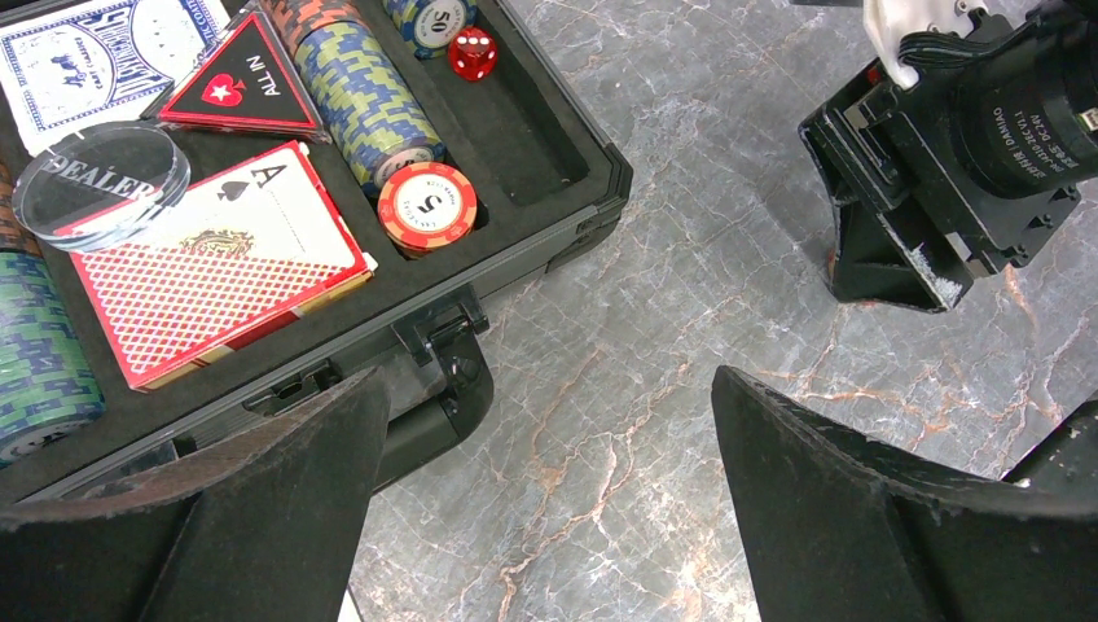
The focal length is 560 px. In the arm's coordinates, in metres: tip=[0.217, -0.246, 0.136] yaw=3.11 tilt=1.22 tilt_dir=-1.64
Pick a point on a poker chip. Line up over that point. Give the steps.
Poker chip: pixel (429, 195)
Going straight down, the gripper lands at: (521, 439)
Offset right in the picture: about -0.044 m
Offset up in the picture: about 0.093 m
Picture right, in the arm's axes = (cos(yaw), sin(yaw)) = (cos(3.11), sin(3.11)) = (-1.000, 0.032)
Picture up, in the arm's axes = (-sin(yaw), cos(yaw)) = (-0.032, -1.000)
Move = offset right * picture right + offset up * picture up = -0.044 * (-1.000, 0.032) + 0.093 * (-0.032, -1.000) = (0.041, -0.094) m
New position = tip + move = (0.217, -0.246) + (0.041, -0.094) = (0.258, -0.340) m
Length of the move = sqrt(0.041^2 + (-0.094)^2) = 0.103 m
Already lined up (within 0.02 m)? 0.103 >= 0.02, so no
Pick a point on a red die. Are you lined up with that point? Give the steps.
Red die: pixel (474, 57)
Going straight down, the gripper lands at: (521, 439)
Offset right in the picture: about -0.029 m
Offset up in the picture: about 0.173 m
Picture right, in the arm's axes = (cos(yaw), sin(yaw)) = (cos(3.11), sin(3.11)) = (-1.000, 0.032)
Picture up, in the arm's axes = (-sin(yaw), cos(yaw)) = (-0.032, -1.000)
Move = offset right * picture right + offset up * picture up = -0.029 * (-1.000, 0.032) + 0.173 * (-0.032, -1.000) = (0.023, -0.174) m
New position = tip + move = (0.217, -0.246) + (0.023, -0.174) = (0.240, -0.420) m
Length of the move = sqrt(0.023^2 + (-0.174)^2) = 0.176 m
Lined up (within 0.02 m)? 0.176 >= 0.02, so no
